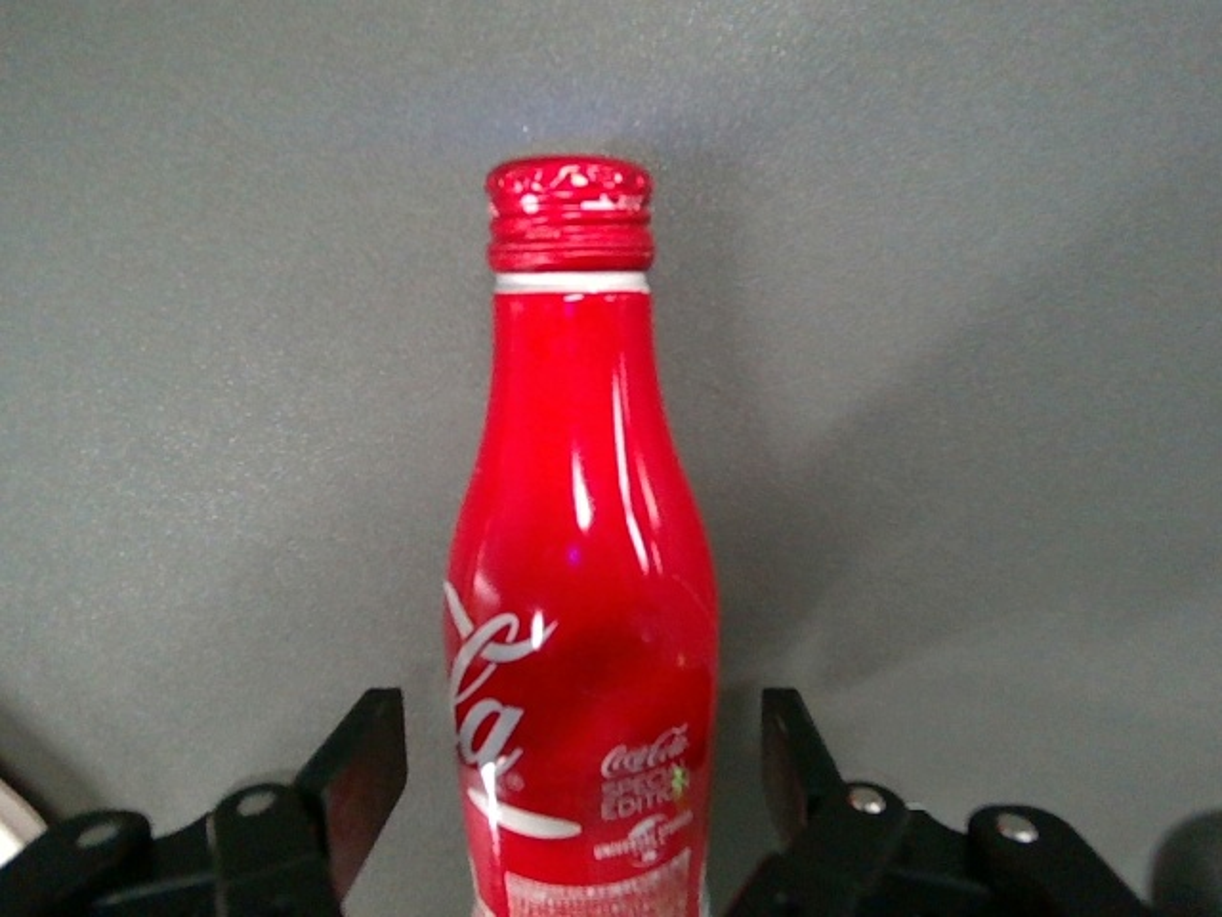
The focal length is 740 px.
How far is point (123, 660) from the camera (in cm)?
16.9
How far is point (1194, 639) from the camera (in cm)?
16.4
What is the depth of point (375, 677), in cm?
16.9
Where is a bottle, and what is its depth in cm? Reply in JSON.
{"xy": [579, 616], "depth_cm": 11.2}
